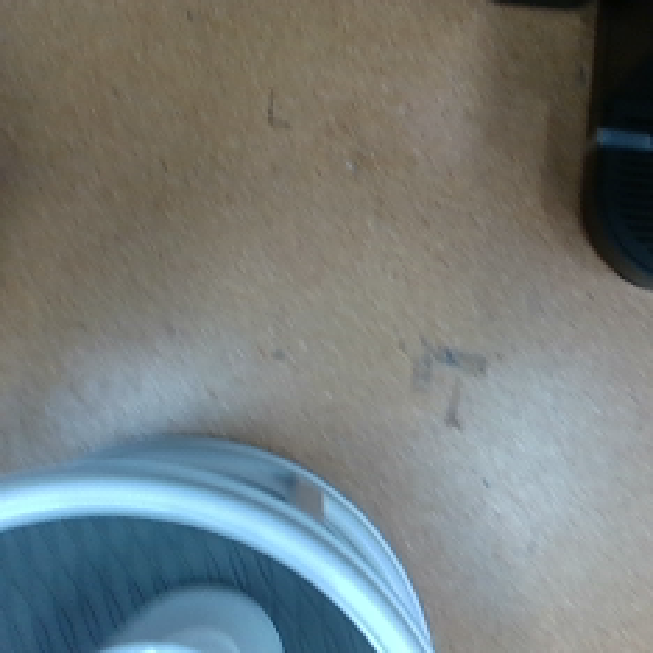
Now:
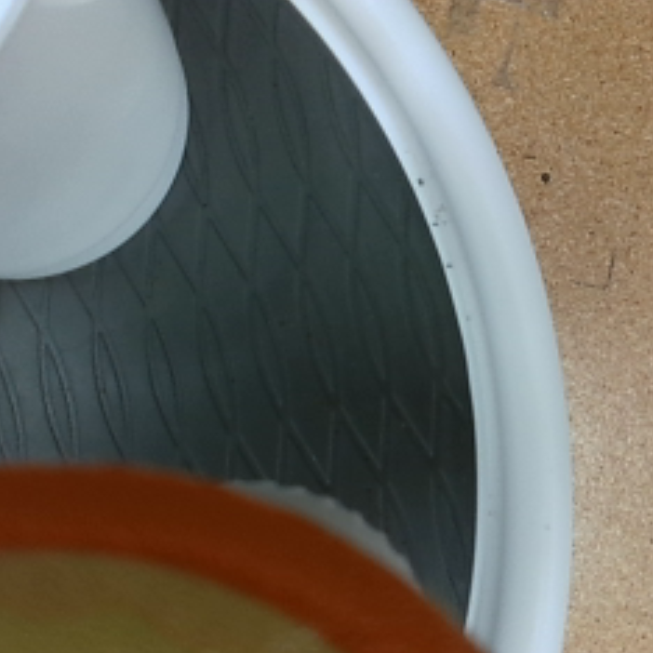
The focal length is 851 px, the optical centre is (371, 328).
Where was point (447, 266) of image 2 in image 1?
out of view
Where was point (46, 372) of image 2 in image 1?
out of view
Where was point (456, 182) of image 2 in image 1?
out of view
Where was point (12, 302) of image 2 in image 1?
out of view
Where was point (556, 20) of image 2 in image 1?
[483, 377]
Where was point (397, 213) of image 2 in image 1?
out of view
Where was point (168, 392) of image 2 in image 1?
out of view
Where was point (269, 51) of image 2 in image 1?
[323, 628]
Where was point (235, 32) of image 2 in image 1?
[306, 620]
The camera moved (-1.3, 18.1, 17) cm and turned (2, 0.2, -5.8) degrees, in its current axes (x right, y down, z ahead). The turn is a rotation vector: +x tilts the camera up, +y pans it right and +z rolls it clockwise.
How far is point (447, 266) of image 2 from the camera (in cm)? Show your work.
In image 1: out of view, so can't triangulate
Depth ≈ 16.2 cm
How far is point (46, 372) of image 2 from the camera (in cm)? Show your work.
In image 1: out of view, so can't triangulate
Depth ≈ 16.0 cm
